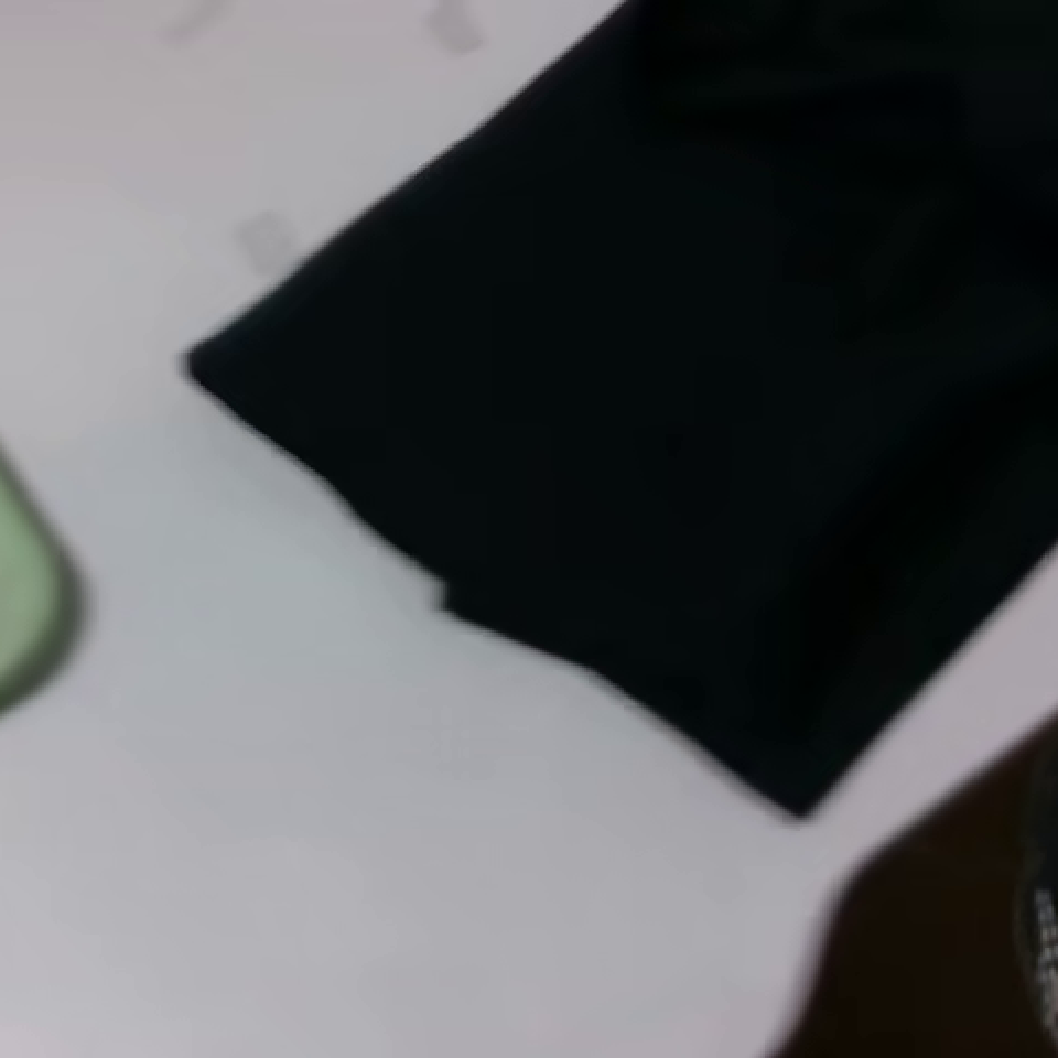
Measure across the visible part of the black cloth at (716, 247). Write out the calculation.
Physical size ~ 23.3 cm
Opposite edges: (536, 81), (1046, 552)
Size in the image = sqrt((1046 - 536)**2 + (552 - 81)**2) = 694 px
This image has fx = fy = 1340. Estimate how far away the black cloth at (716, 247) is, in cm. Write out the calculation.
Distance = focal length * physical size / size in the image = 1340 * 23.3 / 694 = 45.0 cm
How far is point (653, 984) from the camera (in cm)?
34.4
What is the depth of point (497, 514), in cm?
40.7
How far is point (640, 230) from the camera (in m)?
0.451
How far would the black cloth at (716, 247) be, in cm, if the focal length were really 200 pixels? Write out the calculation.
Distance = focal length * physical size / size in the image = 200 * 23.3 / 694 = 6.7 cm
